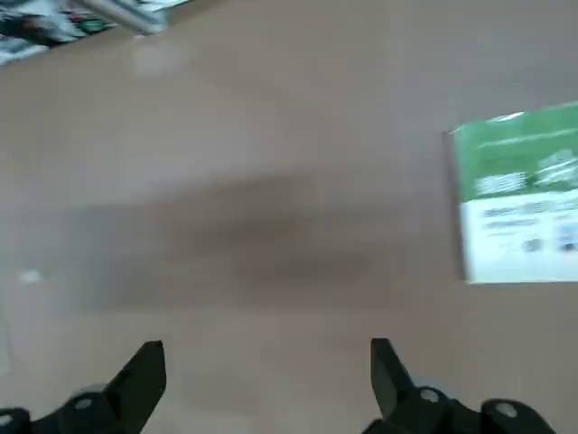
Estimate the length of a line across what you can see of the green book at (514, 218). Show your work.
True size ~ 24.3 cm
Endpoints: (514, 113), (514, 283)
Size in the image = 283 - 113 = 170 px
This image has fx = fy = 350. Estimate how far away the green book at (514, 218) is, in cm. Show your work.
Depth = focal length * true size / size in the image = 350 * 24.3 / 170 = 50.0 cm
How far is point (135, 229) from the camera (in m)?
0.791
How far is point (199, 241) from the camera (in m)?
0.737
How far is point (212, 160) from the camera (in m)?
0.697
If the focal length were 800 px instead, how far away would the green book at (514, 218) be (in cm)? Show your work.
Depth = focal length * true size / size in the image = 800 * 24.3 / 170 = 114.4 cm
